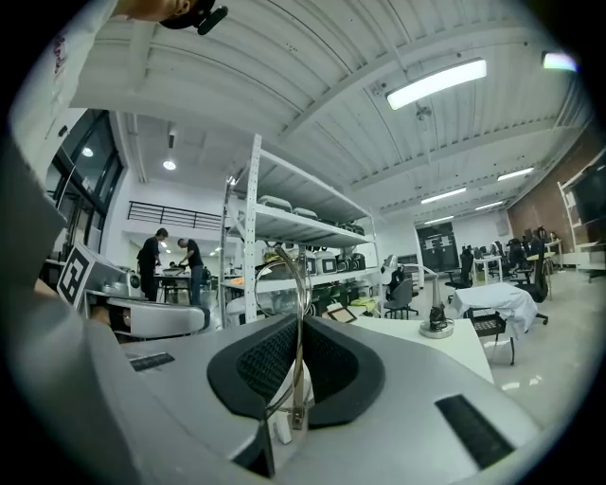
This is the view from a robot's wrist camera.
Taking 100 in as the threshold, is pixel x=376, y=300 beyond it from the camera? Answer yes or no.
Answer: No.
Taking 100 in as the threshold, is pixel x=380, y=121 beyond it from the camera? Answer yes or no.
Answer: No.
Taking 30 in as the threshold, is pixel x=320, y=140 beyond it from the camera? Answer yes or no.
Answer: Yes.
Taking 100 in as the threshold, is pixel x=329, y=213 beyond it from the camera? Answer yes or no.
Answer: No.
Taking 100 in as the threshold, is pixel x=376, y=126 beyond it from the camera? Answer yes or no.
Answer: No.
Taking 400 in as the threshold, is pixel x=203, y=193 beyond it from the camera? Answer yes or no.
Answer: No.
